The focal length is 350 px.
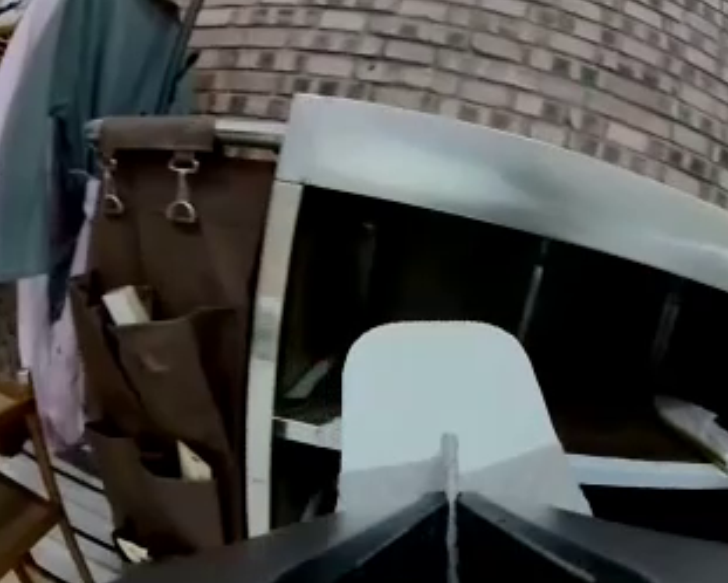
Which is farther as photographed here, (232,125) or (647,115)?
(647,115)

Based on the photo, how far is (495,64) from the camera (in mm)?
723

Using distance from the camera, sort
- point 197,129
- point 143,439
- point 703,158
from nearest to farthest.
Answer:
point 197,129, point 143,439, point 703,158

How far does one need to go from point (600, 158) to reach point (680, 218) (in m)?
0.569

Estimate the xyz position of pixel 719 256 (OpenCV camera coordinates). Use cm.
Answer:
(35.0, -4.6, 24.6)

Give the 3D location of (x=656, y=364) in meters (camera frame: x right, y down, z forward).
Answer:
(0.693, 0.165, 0.653)

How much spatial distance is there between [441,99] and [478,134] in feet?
1.882

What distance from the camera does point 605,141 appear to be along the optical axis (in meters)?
0.690

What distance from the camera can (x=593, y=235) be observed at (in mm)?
272

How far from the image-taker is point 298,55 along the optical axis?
0.810m

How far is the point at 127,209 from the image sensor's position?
37.5 centimetres

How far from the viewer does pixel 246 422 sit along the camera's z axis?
345 millimetres

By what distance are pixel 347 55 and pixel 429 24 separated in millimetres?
206

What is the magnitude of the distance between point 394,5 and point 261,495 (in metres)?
1.011

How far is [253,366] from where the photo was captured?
33.5 cm

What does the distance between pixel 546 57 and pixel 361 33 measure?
44.2cm

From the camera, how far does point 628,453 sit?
34.8cm

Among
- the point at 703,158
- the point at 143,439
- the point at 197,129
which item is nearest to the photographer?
the point at 197,129

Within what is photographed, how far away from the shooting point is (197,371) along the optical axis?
13.10 inches

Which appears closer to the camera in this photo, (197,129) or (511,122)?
(197,129)

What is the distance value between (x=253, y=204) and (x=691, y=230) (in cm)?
42.4

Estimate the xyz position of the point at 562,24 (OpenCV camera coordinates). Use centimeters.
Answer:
(44.5, -67.2, 67.3)

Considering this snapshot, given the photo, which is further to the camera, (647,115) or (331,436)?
(647,115)
